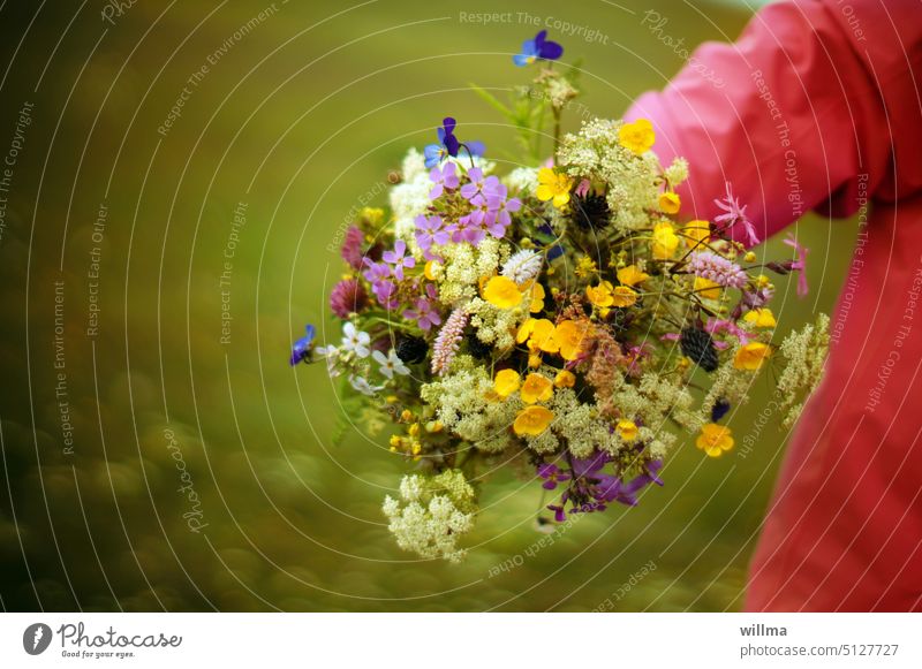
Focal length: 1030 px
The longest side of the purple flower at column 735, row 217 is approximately 3.6 cm.
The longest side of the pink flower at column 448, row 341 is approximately 3.5 cm.
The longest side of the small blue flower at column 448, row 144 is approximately 3.1 cm.
